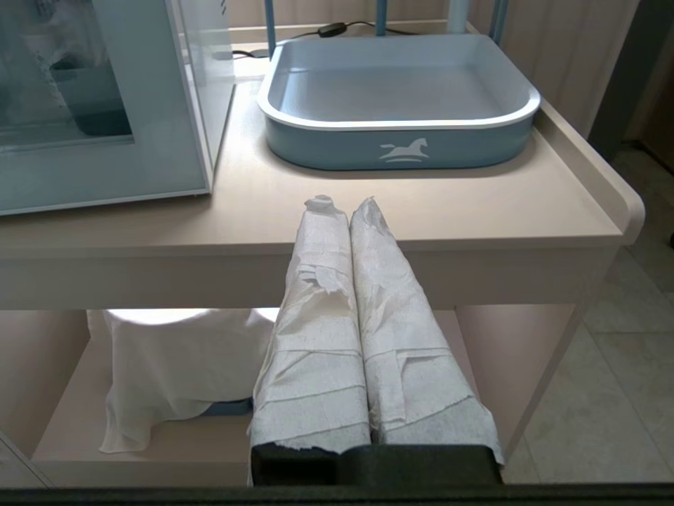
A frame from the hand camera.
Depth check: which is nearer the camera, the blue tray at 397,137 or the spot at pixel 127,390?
blue tray at 397,137

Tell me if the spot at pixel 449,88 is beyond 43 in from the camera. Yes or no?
No.

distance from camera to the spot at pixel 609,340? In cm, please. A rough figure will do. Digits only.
145

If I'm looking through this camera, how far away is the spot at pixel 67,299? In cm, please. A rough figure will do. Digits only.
49

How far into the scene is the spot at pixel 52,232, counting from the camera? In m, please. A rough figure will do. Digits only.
0.46

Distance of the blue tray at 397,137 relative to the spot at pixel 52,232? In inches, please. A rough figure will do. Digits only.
15

